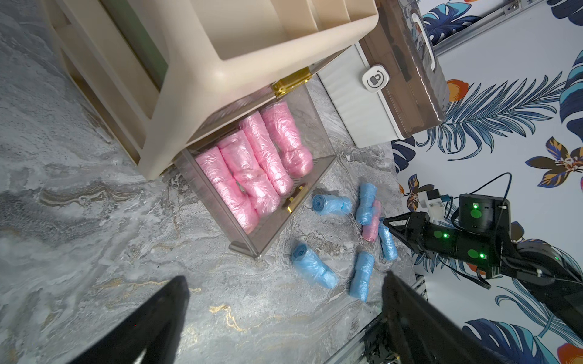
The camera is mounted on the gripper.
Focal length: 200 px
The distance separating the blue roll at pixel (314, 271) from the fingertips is 317mm.
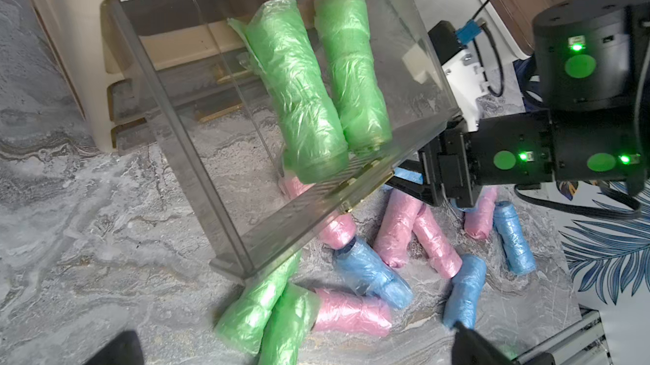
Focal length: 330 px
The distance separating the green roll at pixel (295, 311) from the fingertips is 252mm.
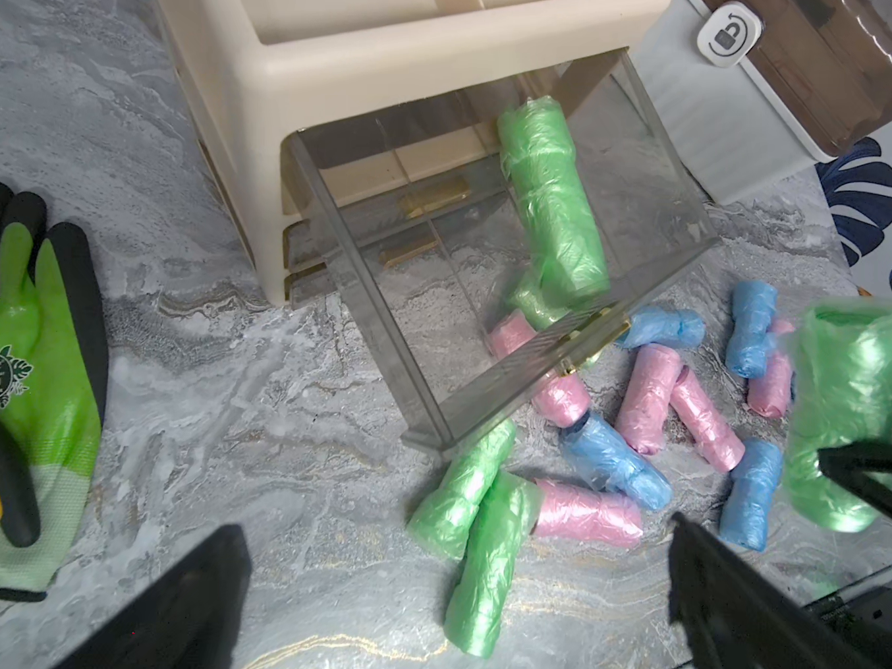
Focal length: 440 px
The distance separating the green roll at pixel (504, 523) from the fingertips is 269mm.
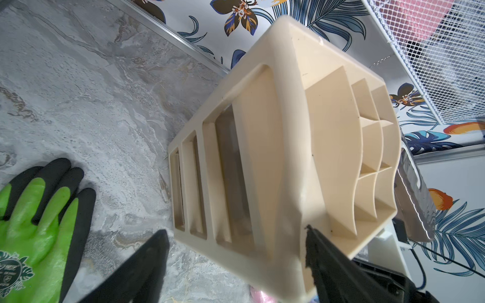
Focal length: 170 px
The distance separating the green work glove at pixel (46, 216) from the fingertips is 259mm.
